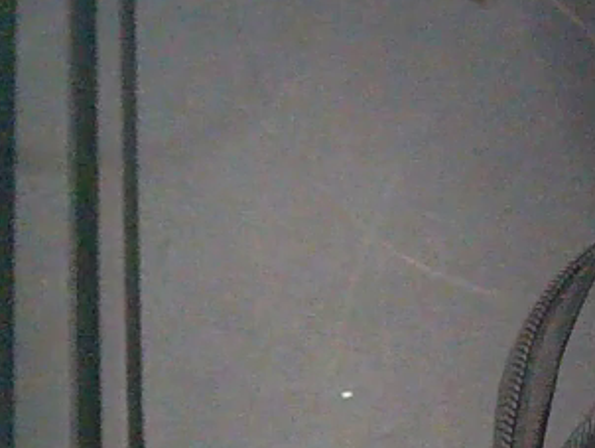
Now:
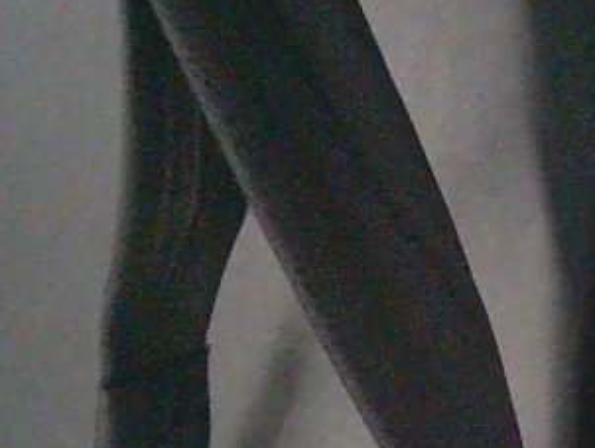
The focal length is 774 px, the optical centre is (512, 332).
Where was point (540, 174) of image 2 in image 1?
out of view
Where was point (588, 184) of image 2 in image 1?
out of view
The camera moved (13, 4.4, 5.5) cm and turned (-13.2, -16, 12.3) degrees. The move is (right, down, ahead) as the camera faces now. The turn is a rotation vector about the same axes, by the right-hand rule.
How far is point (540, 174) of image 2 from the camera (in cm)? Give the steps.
Match in image 1: out of view, so can't triangulate
Depth by eye ~ 12.5 cm
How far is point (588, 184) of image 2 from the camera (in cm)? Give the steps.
Match in image 1: out of view, so can't triangulate
Depth by eye ~ 12.2 cm
